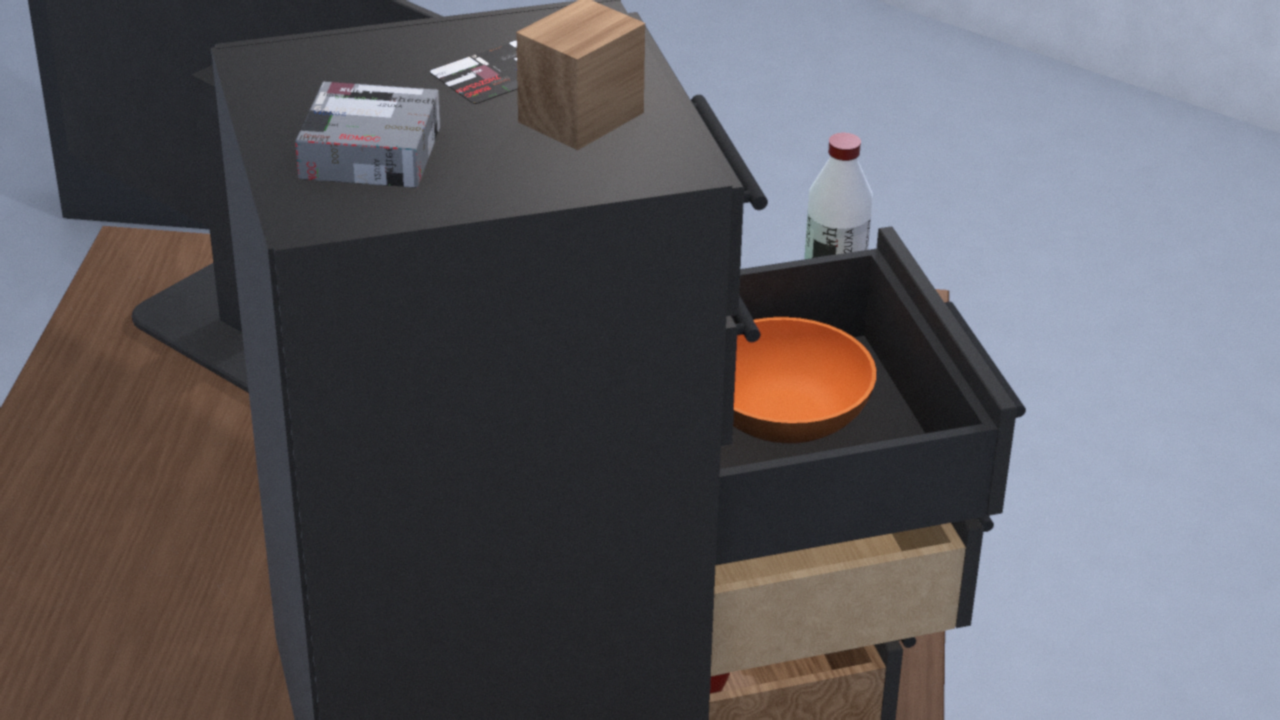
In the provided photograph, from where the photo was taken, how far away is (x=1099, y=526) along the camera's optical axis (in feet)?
11.001

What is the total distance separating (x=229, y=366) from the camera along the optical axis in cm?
215.8

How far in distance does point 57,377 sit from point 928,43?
8.882ft

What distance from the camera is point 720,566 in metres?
1.777

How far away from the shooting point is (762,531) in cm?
161.4

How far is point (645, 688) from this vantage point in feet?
5.431

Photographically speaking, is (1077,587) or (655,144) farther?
(1077,587)

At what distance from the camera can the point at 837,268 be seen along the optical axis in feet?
5.889

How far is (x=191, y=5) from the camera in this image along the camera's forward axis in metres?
2.057

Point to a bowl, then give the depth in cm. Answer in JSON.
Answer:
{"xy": [799, 381], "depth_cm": 178.2}

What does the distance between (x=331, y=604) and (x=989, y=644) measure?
1.776m

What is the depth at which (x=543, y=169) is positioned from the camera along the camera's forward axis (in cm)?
143.2

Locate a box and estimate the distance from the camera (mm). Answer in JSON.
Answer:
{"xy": [368, 134], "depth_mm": 1409}

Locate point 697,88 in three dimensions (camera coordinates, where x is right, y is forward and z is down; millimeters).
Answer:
(110, 4379, -519)

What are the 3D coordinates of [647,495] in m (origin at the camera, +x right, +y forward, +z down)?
(0.005, 1.548, 0.092)

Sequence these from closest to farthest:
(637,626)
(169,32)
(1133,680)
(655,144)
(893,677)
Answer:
(655,144) → (637,626) → (893,677) → (169,32) → (1133,680)

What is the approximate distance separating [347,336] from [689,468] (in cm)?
26.9

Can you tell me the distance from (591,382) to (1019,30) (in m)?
3.199

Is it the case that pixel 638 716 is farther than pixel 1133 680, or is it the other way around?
pixel 1133 680
